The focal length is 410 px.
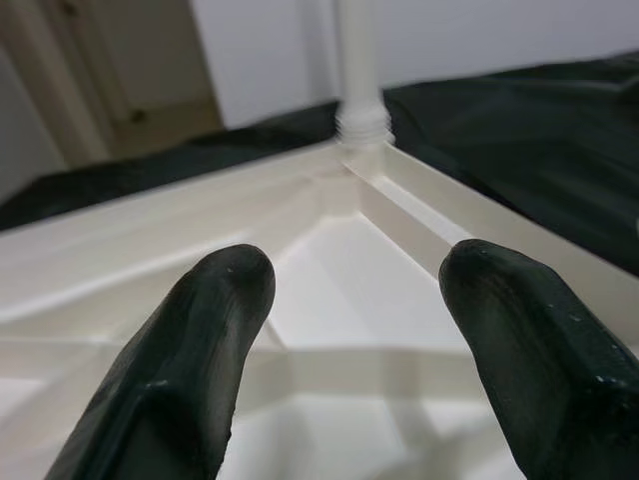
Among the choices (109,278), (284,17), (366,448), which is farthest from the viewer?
(284,17)

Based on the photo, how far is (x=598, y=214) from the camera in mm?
285

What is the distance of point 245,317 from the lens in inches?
3.28

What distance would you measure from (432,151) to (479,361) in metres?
0.321

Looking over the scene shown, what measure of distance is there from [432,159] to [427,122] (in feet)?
0.288

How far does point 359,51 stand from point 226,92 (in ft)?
0.761

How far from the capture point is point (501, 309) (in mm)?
75

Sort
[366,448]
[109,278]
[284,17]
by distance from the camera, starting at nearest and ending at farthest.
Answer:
1. [366,448]
2. [109,278]
3. [284,17]

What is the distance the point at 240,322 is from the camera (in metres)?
0.079

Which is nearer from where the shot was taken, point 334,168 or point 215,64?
point 334,168

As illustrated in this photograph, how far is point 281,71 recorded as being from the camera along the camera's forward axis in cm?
51.0

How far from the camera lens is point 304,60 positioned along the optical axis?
20.10 inches

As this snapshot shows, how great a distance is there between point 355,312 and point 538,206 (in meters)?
0.164

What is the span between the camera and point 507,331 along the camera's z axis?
7.3cm

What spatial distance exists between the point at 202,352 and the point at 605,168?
1.242 feet

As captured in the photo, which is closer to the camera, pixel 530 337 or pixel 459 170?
pixel 530 337

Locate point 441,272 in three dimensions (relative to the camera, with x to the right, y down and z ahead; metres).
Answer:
(0.030, 0.009, 0.103)

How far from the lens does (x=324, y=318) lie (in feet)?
0.780

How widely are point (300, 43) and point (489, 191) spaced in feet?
1.038

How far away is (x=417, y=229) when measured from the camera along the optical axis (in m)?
0.279

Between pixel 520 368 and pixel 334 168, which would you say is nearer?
pixel 520 368

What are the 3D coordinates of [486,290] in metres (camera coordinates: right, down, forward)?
(0.033, 0.010, 0.081)

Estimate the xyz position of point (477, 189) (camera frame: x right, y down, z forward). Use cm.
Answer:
(12.2, -3.8, 32.0)
